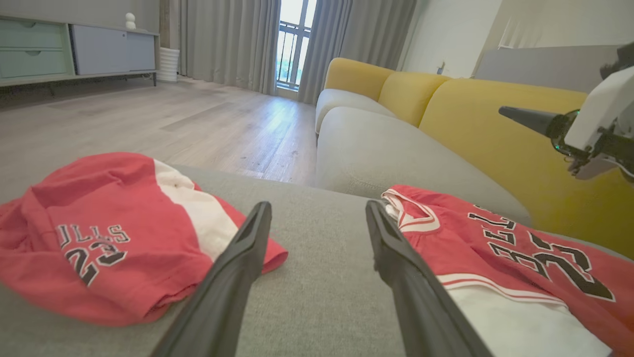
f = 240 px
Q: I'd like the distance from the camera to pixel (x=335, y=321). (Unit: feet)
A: It's roughly 0.6 ft from the lens.
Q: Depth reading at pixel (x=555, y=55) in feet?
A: 3.4 ft, roughly.
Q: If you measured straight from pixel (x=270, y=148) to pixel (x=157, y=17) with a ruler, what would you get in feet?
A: That's roughly 7.7 ft.
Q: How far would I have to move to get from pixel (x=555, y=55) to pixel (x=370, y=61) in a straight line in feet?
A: About 8.3 ft.
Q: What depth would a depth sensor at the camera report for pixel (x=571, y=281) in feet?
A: It's about 0.9 ft away.
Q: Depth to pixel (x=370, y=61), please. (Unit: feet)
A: Around 10.7 ft.
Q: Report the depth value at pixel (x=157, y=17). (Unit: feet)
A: Estimated at 8.3 ft.
